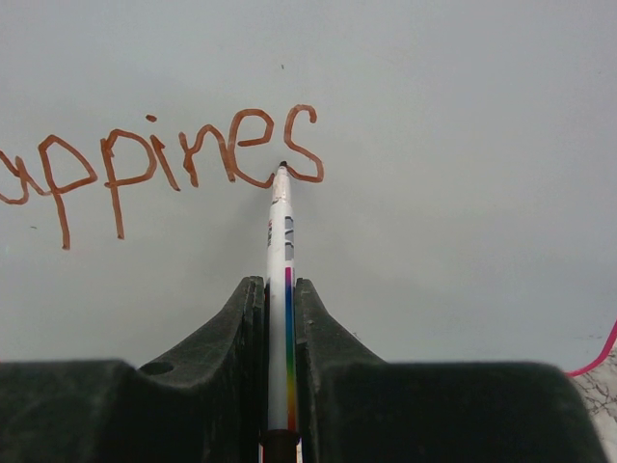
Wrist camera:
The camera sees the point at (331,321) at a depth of 4 inches.
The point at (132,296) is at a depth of 9 inches.
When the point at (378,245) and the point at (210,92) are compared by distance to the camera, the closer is the point at (210,92).
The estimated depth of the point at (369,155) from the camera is 8 inches.
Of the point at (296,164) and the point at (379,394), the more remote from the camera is the point at (296,164).
